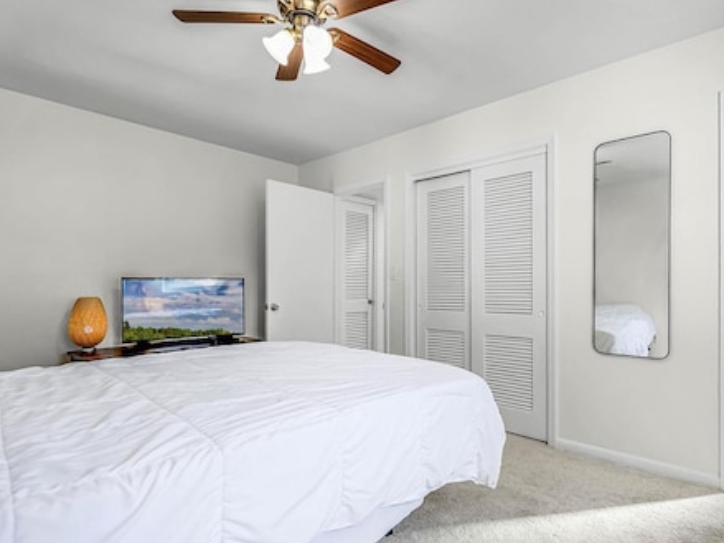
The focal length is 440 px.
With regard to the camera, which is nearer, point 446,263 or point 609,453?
point 609,453

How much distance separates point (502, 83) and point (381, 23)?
1.09 meters

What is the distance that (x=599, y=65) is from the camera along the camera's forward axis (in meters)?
2.78

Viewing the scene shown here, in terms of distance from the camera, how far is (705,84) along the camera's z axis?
237cm

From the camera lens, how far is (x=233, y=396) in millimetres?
1562

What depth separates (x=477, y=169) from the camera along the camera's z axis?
3.57 m

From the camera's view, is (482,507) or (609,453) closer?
(482,507)

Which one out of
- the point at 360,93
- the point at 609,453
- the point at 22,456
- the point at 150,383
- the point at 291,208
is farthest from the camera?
the point at 291,208

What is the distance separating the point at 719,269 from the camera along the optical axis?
2.26 metres

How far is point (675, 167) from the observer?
2.46m

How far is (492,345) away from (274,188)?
2465 mm

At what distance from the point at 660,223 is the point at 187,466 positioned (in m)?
2.77

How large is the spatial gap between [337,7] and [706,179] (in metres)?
2.19

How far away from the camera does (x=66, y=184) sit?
12.2ft

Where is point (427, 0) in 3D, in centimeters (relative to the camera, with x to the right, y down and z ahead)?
(35, -135, 224)

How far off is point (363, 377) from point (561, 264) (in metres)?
1.84

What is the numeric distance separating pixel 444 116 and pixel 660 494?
313 centimetres

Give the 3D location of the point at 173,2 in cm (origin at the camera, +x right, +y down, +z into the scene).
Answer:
(-93, -135, 240)

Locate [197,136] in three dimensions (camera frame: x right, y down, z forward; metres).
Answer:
(-1.51, -1.26, 4.36)

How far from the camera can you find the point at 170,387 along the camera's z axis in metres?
1.75

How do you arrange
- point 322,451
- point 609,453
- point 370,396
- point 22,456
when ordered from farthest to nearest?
point 609,453 > point 370,396 > point 322,451 > point 22,456

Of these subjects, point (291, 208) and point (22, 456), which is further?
point (291, 208)

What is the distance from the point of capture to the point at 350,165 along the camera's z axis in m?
4.64
